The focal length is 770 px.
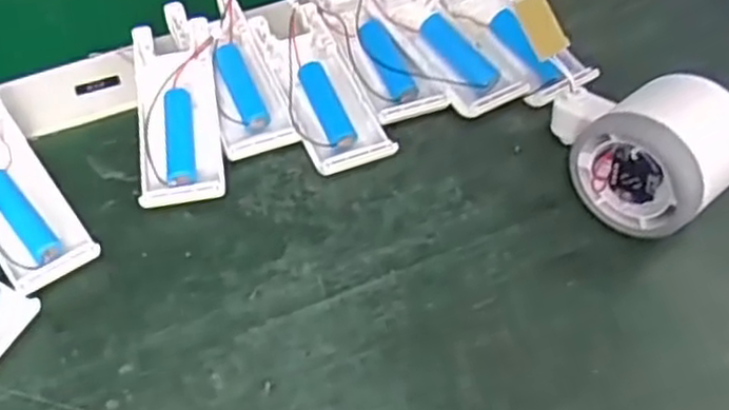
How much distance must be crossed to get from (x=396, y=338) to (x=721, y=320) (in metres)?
0.142

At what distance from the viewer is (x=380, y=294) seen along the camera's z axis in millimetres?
343

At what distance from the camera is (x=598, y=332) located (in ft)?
1.137

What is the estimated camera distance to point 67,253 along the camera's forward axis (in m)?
0.324

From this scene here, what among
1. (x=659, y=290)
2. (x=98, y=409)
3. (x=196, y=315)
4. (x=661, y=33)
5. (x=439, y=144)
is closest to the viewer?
(x=98, y=409)

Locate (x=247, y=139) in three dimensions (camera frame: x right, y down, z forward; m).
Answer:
(-0.058, -0.032, 0.376)

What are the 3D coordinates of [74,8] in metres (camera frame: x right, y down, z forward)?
(-0.165, -0.112, 0.425)

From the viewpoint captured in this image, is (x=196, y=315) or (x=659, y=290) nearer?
(x=196, y=315)

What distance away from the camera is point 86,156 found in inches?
14.38

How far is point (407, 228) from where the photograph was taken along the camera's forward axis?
36.6 cm

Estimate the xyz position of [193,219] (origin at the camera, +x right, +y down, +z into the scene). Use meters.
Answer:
(-0.081, 0.007, 0.353)

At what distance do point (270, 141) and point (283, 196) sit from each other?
0.030m

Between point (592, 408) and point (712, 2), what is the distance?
0.276m

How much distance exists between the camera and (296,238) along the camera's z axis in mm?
354

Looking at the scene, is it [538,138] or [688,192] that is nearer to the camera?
[688,192]

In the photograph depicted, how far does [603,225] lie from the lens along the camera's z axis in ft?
1.233

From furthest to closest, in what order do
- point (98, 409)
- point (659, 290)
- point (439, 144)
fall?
1. point (439, 144)
2. point (659, 290)
3. point (98, 409)

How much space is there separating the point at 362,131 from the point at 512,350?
0.432 feet

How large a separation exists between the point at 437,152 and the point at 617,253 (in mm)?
96

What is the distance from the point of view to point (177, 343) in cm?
31.6

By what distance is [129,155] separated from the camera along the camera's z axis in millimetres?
370

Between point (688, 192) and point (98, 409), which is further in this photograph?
point (688, 192)

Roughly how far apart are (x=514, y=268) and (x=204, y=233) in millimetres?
143
